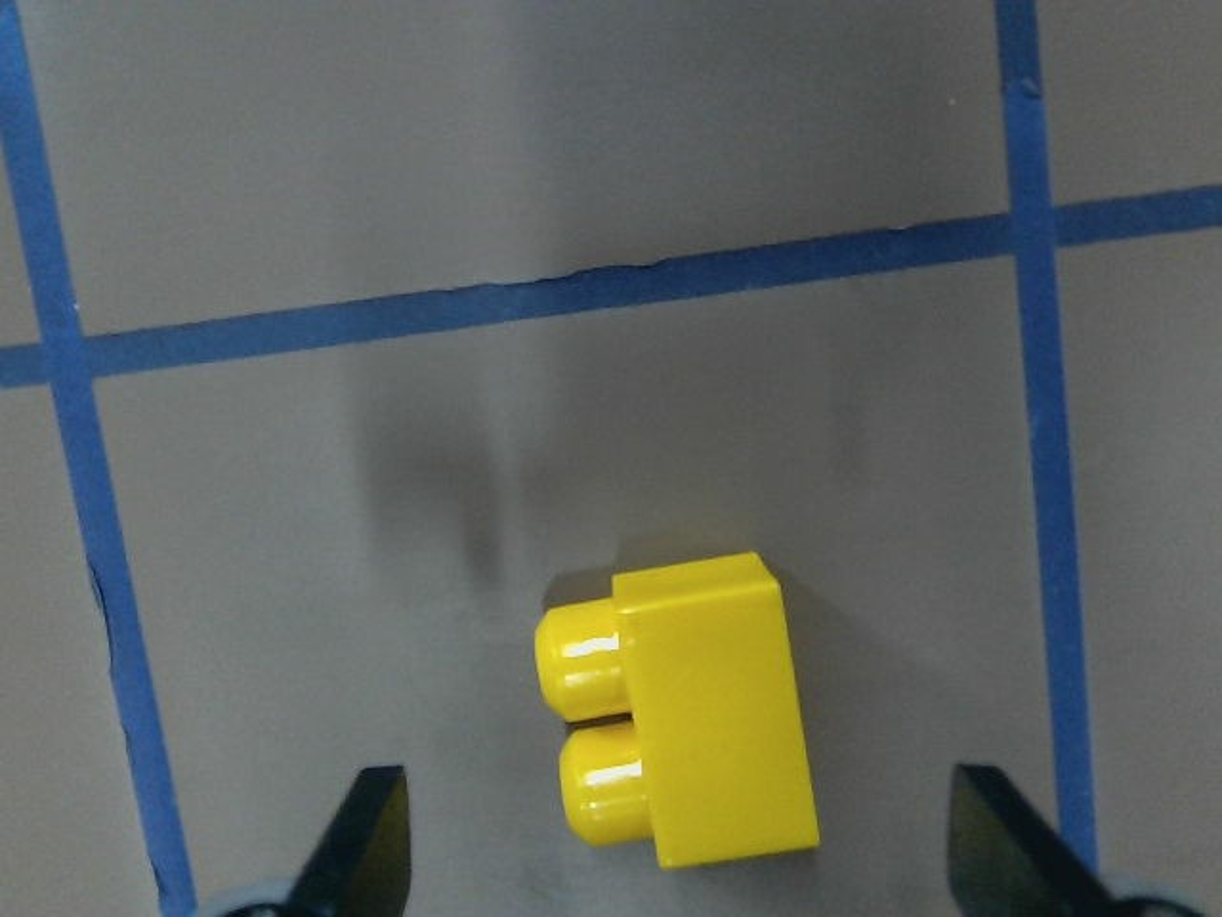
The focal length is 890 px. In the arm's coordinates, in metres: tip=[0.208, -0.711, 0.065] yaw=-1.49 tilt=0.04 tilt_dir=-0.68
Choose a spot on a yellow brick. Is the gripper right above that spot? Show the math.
Yellow brick: pixel (718, 707)
Spot straight below the gripper: (668, 707)
Error right in the picture ≈ 0.011 m
Error up in the picture ≈ -0.001 m
Picture right, in the arm's axes = (cos(yaw), sin(yaw)) = (cos(-1.49), sin(-1.49)) = (0.081, -0.997)
Picture up, in the arm's axes = (-sin(yaw), cos(yaw)) = (0.997, 0.081)
Move = error right * picture right + error up * picture up = 0.011 * (0.081, -0.997) + (-0.001) * (0.997, 0.081) = (0.000, -0.011) m
New position = tip + move = (0.208, -0.711) + (0.000, -0.011) = (0.208, -0.722) m
Length of the move = sqrt(0.000^2 + (-0.011)^2) = 0.011 m
Lined up (within 0.02 m)? 0.011 < 0.02, so yes
